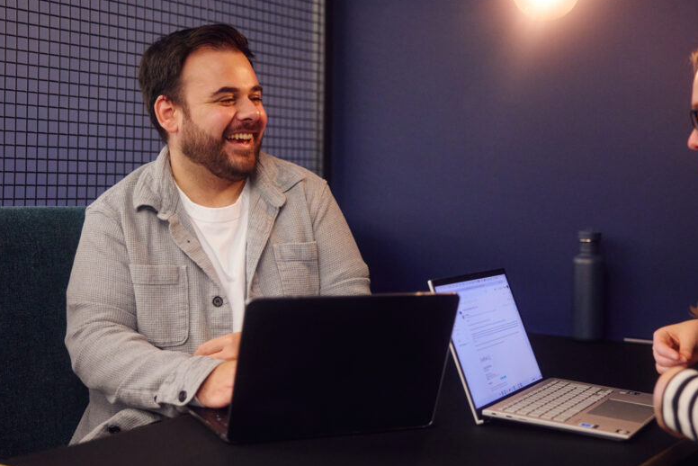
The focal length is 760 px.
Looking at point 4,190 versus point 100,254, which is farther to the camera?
point 4,190

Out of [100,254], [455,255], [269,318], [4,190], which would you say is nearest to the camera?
[269,318]

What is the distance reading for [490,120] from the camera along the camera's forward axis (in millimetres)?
2402

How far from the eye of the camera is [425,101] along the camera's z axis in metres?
2.54

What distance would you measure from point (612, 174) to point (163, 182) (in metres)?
1.26

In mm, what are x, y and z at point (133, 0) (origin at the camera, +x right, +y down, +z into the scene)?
(-672, -726, 2387)

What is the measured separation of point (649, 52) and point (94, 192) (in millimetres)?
1606

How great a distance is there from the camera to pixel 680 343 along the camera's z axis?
1377 mm

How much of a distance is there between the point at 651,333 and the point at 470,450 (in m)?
1.23

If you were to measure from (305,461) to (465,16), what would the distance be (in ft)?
5.86

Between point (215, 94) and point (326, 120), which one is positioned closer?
point (215, 94)

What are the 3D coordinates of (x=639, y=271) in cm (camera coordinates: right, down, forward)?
(82, 11, 214)

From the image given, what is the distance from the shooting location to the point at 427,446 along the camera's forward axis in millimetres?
1114

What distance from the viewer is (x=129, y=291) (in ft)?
5.41

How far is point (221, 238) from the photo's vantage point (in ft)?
6.03

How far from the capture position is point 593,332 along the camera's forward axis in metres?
2.14

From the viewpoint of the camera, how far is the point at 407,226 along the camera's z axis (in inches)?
103

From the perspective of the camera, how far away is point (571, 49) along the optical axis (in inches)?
87.7

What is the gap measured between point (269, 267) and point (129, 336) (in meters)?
0.42

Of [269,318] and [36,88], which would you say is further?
[36,88]

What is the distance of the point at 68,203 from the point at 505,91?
4.39 ft

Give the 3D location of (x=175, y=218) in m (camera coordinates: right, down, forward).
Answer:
(-0.39, -0.03, 1.75)

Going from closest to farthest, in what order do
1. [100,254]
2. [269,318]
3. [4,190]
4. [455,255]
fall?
[269,318]
[100,254]
[4,190]
[455,255]
